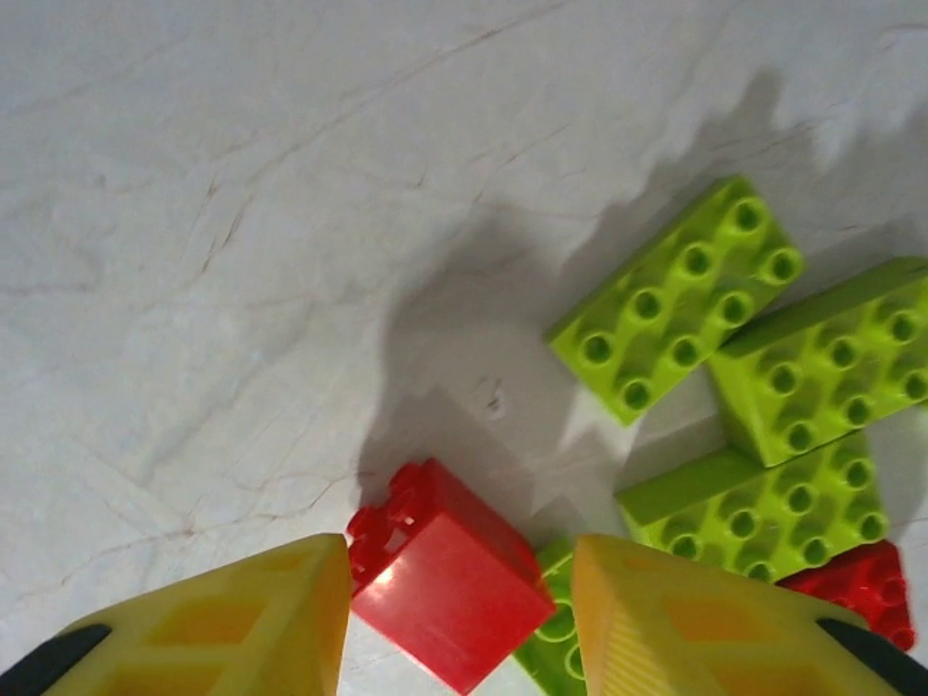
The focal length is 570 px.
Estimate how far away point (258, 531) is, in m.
0.15
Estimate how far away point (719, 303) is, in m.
0.14
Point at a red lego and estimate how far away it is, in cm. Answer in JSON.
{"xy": [451, 595], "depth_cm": 12.8}
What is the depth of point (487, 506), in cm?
15.5
